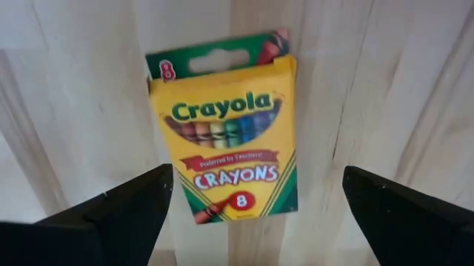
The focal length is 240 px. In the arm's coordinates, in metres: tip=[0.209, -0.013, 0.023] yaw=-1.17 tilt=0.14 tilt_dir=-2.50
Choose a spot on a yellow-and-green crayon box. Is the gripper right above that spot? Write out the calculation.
Yellow-and-green crayon box: pixel (226, 125)
Spot straight below the gripper: (254, 143)
Error right in the picture ≈ -0.016 m
Error up in the picture ≈ 0.012 m
Picture right, in the arm's axes = (cos(yaw), sin(yaw)) = (cos(-1.17), sin(-1.17)) = (0.390, -0.921)
Picture up, in the arm's axes = (-sin(yaw), cos(yaw)) = (0.921, 0.390)
Move = error right · picture right + error up · picture up = -0.016 · (0.390, -0.921) + 0.012 · (0.921, 0.390) = (0.005, 0.019) m
Goal = tip + move = (0.209, -0.013) + (0.005, 0.019) = (0.214, 0.006) m
Distance to move = √(0.005² + 0.019²) = 0.01965 m
Lined up (within 0.02 m)? 0.01965 < 0.02, so yes
